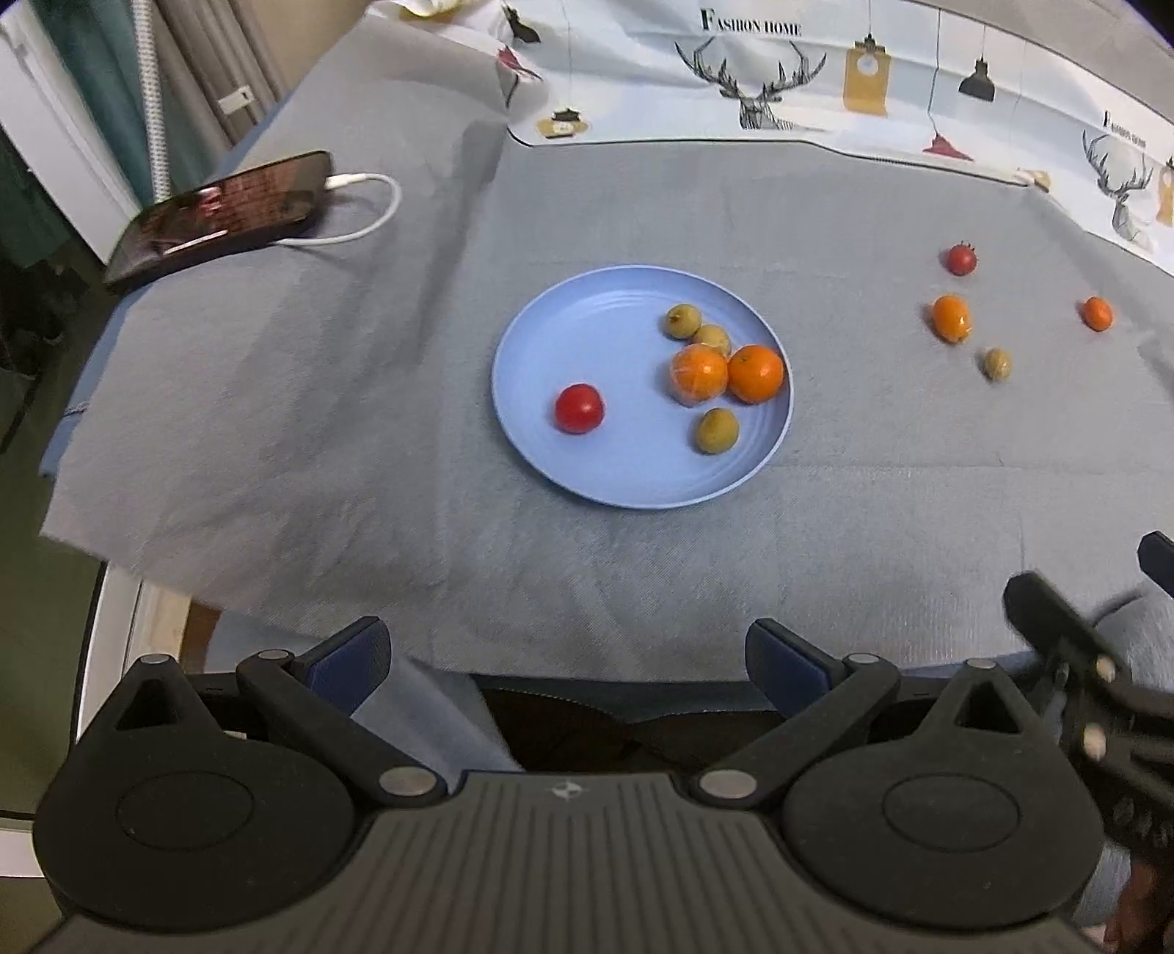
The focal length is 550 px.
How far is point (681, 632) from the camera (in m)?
0.298
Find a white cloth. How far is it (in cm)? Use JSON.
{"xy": [918, 81], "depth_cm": 43.0}
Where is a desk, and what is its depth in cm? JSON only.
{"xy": [293, 412], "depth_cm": 24.2}
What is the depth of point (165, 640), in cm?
78.1
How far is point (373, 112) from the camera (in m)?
0.312
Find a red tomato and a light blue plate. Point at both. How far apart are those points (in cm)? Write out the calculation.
Red tomato: at (579, 408), depth ≈ 33.0 cm
Light blue plate: at (542, 456), depth ≈ 33.0 cm
Offset across the image ≈ 3.7 cm
Depth offset = 33.0 - 33.0 = 0.0 cm
Distance = √(offset across the image² + depth offset²) = √(3.7² + 0.0²) = 3.7 cm
